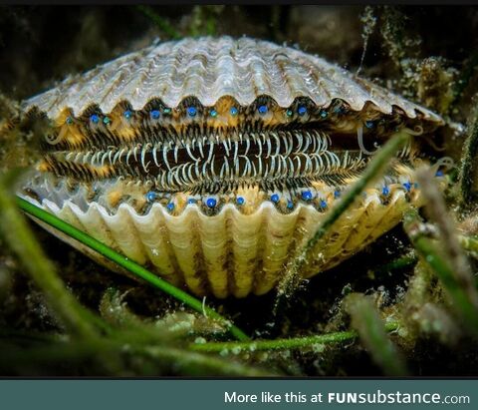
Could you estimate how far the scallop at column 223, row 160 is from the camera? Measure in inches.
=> 4.5 inches
